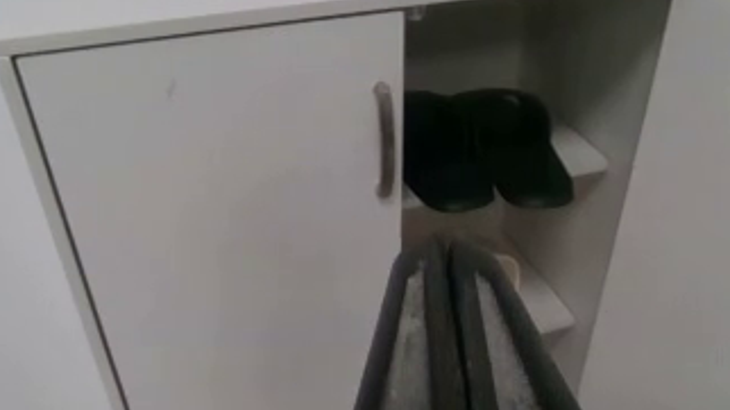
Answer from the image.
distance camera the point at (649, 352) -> The estimated depth of the point at (649, 352) from the camera is 71.5 centimeters.
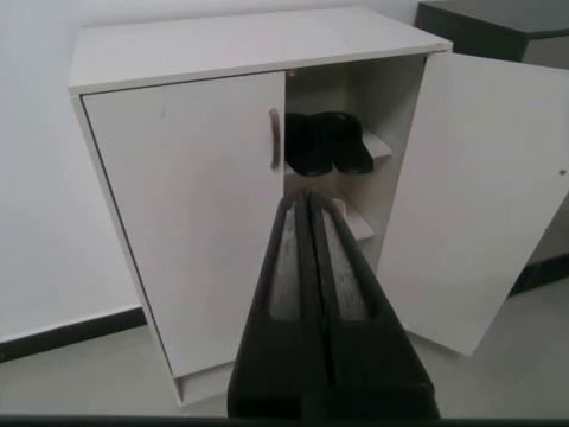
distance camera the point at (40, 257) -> The estimated depth of the point at (40, 257) from the camera is 79.0 centimeters.
